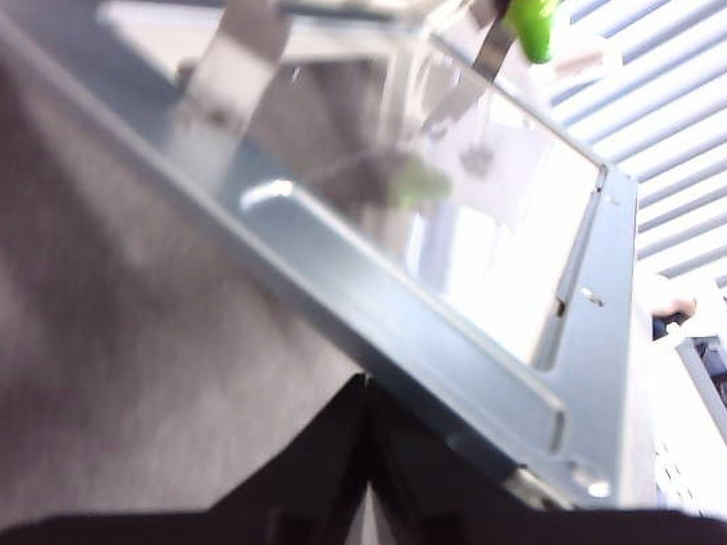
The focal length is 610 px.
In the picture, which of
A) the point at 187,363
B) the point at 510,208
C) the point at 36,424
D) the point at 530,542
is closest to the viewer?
the point at 530,542

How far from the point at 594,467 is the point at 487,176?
0.24 meters

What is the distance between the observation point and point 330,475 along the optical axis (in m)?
0.09

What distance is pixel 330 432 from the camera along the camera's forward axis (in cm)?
10.2

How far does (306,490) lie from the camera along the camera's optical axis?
0.08 meters

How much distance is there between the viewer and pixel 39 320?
154mm

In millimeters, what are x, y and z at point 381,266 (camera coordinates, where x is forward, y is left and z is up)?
(127, -4, 1)

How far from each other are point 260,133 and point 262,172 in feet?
0.45

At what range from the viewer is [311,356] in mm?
233

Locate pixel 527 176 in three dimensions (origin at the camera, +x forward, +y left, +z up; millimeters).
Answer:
(334, -90, 53)

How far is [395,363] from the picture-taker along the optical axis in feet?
0.35

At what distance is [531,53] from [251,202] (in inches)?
8.00

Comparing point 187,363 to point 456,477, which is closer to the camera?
point 456,477

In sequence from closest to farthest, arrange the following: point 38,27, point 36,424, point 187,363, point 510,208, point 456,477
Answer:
point 456,477, point 38,27, point 36,424, point 187,363, point 510,208

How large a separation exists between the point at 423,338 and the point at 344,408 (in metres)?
0.02

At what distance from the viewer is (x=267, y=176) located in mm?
127

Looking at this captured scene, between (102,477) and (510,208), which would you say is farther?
(510,208)

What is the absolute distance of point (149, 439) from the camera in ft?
0.54

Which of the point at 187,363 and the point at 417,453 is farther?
the point at 187,363

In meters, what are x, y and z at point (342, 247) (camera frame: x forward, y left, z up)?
(0.125, 0.004, 0.005)

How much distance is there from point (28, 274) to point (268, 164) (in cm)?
7.3

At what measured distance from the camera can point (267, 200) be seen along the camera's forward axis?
121mm

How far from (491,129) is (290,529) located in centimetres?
34.4
